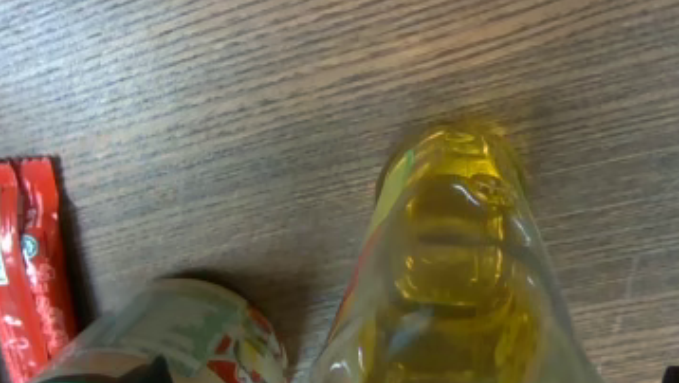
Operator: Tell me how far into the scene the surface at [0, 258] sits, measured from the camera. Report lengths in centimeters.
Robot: 21.2 cm.
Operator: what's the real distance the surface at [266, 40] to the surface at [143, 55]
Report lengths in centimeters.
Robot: 3.9 cm.
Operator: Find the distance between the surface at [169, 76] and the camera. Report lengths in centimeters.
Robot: 19.5 cm.
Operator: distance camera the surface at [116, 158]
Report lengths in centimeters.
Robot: 20.7 cm.
